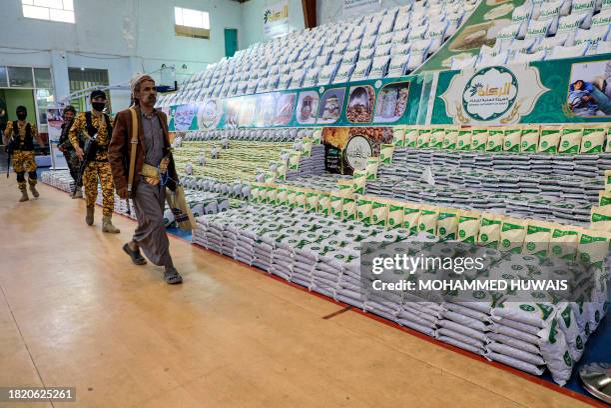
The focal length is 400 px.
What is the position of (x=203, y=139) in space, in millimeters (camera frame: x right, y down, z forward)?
(-1948, -1226, 7590)

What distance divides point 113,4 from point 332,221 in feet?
46.9

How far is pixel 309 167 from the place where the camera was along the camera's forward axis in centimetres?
523

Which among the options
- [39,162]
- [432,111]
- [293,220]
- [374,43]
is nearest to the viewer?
[293,220]

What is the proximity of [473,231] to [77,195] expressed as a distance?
276 inches

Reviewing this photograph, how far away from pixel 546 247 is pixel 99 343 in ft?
9.02

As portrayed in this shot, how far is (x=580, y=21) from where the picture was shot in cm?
454

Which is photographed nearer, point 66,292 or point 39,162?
point 66,292

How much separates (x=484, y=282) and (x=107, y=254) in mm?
3416

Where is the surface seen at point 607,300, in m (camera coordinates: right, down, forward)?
(2.00, 0.64, 2.64)

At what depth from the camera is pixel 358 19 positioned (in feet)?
29.0

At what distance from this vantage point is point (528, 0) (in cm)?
562

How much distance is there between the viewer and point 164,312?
2.64 meters

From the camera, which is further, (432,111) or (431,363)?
(432,111)

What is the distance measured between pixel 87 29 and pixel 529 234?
49.9ft

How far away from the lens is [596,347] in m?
2.14

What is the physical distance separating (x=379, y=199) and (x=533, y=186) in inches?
48.1

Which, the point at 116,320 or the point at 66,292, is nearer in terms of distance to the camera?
the point at 116,320

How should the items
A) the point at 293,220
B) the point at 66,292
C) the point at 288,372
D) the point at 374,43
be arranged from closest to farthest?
1. the point at 288,372
2. the point at 66,292
3. the point at 293,220
4. the point at 374,43

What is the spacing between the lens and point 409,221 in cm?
315

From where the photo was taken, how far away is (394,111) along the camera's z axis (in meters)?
4.91

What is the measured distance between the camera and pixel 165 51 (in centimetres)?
1509

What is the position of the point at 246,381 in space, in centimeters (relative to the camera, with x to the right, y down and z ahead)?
(-28, 84, 188)
